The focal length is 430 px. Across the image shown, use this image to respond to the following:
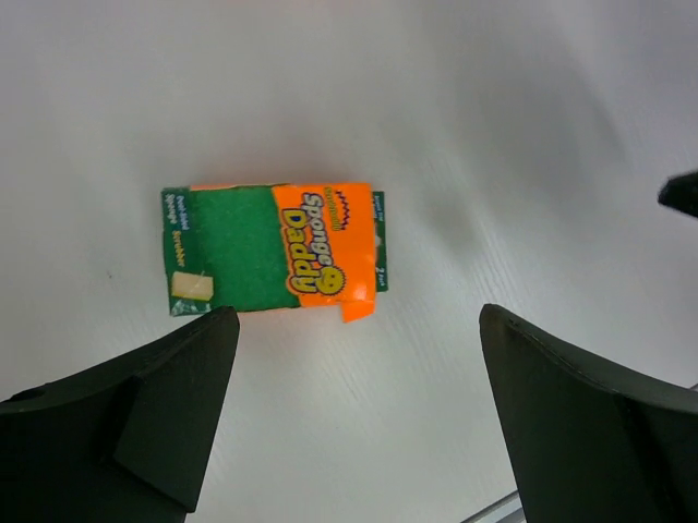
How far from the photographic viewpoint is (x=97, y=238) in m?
0.27

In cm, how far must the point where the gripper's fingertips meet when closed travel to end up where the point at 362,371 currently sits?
15.8

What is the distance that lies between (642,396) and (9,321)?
12.96 inches

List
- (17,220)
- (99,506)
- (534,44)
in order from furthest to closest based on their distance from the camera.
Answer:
(534,44) → (17,220) → (99,506)

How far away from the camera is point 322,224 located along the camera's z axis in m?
0.24

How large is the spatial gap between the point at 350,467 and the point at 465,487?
0.288 feet

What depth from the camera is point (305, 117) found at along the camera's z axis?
282 mm

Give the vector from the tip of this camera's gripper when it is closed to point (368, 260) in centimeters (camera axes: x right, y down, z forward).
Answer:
(0.7, -2.0, 9.2)

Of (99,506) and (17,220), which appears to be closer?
(99,506)

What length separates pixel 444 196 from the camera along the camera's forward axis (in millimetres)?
297

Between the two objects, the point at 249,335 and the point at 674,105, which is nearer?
the point at 249,335

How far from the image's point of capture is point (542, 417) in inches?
3.90

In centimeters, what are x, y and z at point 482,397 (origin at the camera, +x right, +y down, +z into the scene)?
(9.3, 9.8, 30.9)

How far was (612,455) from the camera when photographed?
0.236ft

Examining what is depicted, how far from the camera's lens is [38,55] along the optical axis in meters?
0.26

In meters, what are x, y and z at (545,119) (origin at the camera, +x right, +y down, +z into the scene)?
(0.137, -0.103, 0.304)

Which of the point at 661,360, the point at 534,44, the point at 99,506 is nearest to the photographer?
the point at 99,506

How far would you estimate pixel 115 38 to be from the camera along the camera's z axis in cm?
26.4

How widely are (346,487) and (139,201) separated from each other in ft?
0.79

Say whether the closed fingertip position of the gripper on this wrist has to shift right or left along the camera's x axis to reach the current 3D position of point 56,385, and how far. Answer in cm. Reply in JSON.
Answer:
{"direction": "left", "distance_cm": 5.9}

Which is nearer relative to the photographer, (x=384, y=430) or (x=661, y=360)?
(x=384, y=430)

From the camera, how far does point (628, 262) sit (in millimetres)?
319

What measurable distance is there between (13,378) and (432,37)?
13.93 inches

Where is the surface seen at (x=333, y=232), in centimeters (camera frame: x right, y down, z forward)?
(-1.2, -1.7, 24.0)

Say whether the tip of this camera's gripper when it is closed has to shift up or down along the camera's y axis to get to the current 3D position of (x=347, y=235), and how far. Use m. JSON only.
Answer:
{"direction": "up", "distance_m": 0.034}

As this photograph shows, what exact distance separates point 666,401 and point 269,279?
0.20 m

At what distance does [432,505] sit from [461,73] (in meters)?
0.31
